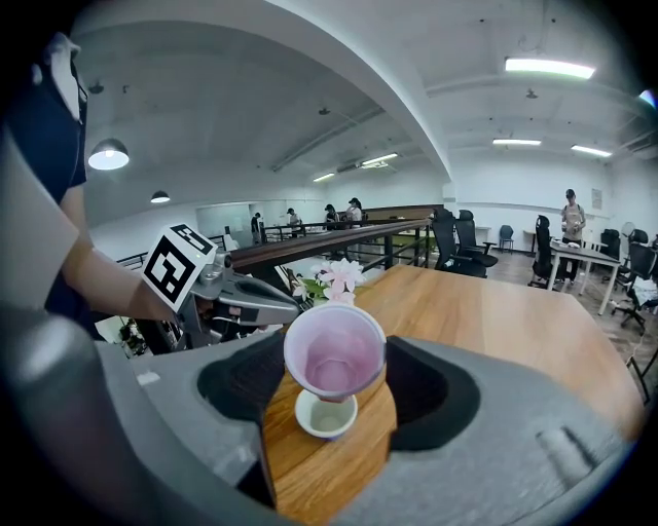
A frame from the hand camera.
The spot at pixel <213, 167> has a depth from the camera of 13 ft.
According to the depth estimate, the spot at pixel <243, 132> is 9 ft from the camera.
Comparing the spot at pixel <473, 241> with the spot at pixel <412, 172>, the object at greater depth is the spot at pixel <412, 172>.
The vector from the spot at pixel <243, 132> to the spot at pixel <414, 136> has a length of 13 ft.
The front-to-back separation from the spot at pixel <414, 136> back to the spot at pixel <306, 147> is 8 ft.
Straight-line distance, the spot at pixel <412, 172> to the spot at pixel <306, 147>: 12 ft.
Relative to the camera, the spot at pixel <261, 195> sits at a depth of 18 ft.
